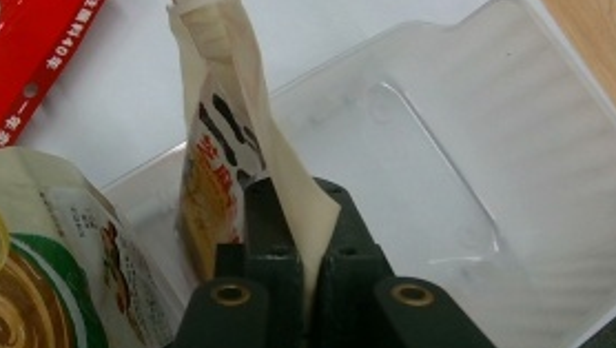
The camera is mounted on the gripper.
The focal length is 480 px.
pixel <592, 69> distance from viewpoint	374 millimetres
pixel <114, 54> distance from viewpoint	254 millimetres
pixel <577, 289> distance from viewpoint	233 millimetres
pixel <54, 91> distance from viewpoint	240 millimetres
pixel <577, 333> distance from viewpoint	203 millimetres
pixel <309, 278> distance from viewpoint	83 millimetres
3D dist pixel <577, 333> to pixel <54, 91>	265 millimetres
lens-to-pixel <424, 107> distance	295 millimetres
